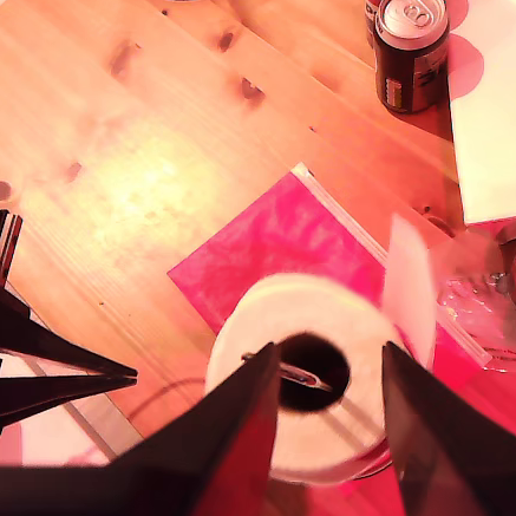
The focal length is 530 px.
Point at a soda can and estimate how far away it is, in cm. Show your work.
Pixel: (412, 17)
Opposite edges: (374, 47), (446, 47)
Size in pixels = 446 − 374 = 72 px
Physical size ≈ 6.1 cm
Distance from the camera = focal length × physical size / size in pixels = 530 × 6.1 / 72 = 44.9 cm
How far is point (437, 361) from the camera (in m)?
0.465
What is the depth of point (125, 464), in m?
0.077
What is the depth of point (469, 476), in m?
0.075
